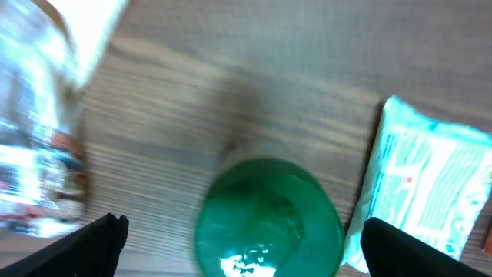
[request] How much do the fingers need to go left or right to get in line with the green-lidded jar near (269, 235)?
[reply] right by 0.011 meters
